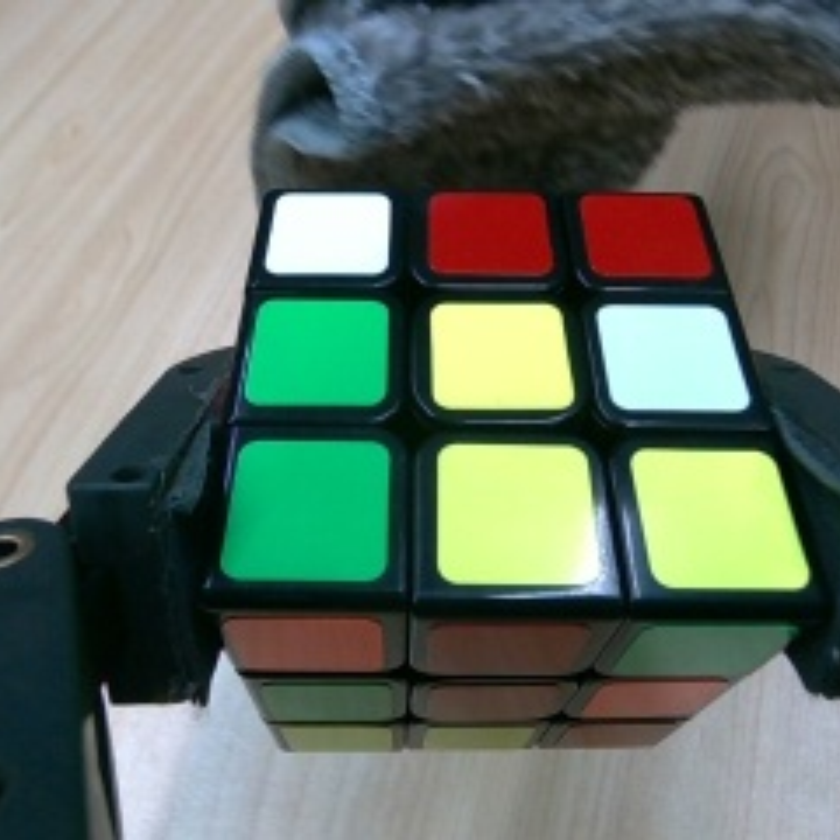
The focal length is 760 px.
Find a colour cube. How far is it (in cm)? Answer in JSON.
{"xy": [516, 572], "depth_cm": 6.8}
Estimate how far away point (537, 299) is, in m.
0.086
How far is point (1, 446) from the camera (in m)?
0.250
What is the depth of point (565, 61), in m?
0.151
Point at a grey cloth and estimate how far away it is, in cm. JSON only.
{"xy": [568, 68], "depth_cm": 15.2}
